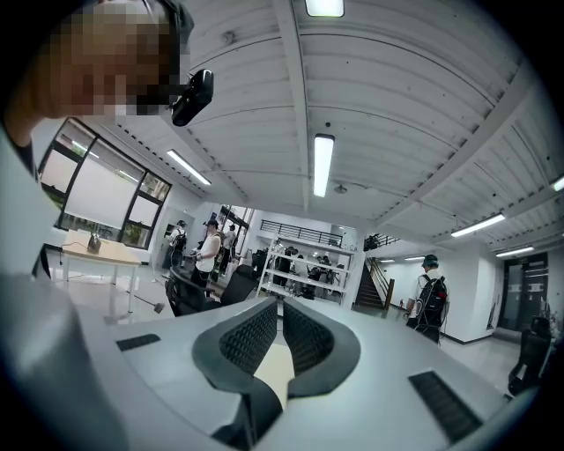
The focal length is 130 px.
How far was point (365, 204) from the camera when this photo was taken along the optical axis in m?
2.650

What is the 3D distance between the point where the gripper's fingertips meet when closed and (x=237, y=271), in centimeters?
215.4

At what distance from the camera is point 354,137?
131.5 cm

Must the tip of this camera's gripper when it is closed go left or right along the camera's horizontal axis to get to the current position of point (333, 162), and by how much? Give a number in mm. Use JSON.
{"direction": "right", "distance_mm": 852}

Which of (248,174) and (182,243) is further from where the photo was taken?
(182,243)

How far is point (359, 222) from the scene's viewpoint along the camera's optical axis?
3.301 meters

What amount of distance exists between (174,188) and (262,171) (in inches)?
132.13

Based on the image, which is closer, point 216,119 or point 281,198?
point 216,119

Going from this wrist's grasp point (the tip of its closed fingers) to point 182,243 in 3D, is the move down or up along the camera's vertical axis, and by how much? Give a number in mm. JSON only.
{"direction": "down", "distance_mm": 341}

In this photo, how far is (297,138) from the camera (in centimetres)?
160.8

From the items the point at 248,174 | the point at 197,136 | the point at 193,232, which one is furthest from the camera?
the point at 193,232

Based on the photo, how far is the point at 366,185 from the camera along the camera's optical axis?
6.783ft

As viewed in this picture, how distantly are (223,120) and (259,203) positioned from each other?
2.726 m

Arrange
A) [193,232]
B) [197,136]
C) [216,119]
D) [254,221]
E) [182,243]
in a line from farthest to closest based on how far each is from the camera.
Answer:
[254,221] > [193,232] > [182,243] > [197,136] > [216,119]

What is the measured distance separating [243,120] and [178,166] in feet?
9.558

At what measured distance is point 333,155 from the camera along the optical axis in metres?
1.711

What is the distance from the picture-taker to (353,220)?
3.363 metres

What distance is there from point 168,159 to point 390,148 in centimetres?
471.2

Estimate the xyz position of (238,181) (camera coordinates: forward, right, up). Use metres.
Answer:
(3.274, -1.041, 1.250)

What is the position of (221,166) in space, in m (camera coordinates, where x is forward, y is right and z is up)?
(2.729, -1.288, 1.432)

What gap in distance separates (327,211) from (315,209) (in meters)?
0.330

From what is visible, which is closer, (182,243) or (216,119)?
(216,119)

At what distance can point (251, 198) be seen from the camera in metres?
4.207

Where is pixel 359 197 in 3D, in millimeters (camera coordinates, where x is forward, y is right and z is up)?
(2495, 1673, 673)

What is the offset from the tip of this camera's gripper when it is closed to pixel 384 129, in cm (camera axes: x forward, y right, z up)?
(93.0, 118.2, 117.4)

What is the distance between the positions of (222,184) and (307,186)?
2.531 meters

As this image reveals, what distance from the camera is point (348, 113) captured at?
104.8 cm
